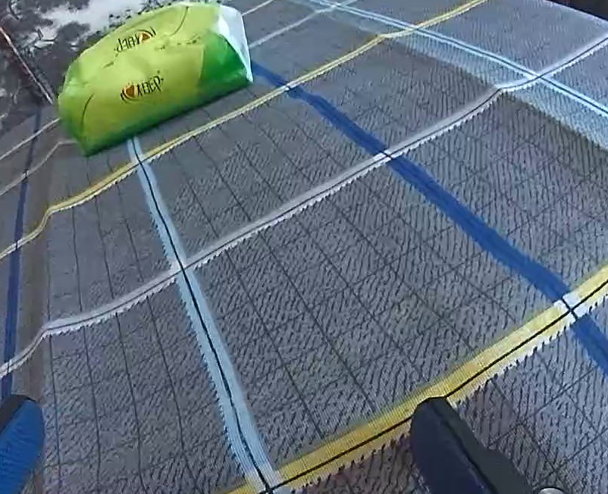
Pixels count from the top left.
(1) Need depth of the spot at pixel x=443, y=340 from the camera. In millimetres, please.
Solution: 138 mm.
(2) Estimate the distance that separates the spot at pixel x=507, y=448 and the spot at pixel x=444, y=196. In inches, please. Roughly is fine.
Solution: 4 in.
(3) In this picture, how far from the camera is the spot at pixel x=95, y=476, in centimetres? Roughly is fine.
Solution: 14 cm.
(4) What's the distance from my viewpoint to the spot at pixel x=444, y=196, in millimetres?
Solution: 180 mm.
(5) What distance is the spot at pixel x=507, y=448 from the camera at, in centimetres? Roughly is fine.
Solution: 11 cm.
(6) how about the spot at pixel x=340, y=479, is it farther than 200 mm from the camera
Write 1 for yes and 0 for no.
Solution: 0
